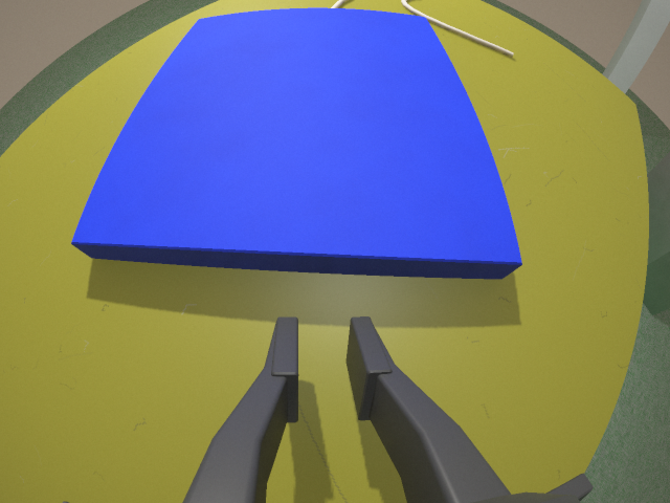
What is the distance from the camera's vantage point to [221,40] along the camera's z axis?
0.601 ft

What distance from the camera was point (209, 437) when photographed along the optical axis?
0.326 ft

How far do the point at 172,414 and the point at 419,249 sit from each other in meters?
0.12

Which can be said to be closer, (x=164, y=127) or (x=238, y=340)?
(x=238, y=340)

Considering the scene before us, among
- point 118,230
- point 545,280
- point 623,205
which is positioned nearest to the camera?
point 118,230

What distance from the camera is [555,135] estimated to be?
7.21 inches

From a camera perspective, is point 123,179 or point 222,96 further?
point 222,96

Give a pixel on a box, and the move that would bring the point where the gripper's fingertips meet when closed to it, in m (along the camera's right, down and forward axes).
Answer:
[305,155], offset (-0.009, -0.076, 0.025)

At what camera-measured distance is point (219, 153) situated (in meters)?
0.13

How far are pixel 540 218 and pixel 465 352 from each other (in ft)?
0.31

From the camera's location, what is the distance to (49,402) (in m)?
0.09

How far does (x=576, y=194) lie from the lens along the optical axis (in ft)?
0.53

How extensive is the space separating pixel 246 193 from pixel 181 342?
70mm

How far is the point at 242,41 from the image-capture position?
0.594 feet

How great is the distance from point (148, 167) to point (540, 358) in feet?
0.71

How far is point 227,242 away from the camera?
4.46 inches

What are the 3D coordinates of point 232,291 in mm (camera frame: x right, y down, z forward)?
(-44, 18, 126)

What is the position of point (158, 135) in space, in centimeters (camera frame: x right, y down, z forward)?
(-9.5, -6.4, 13.8)
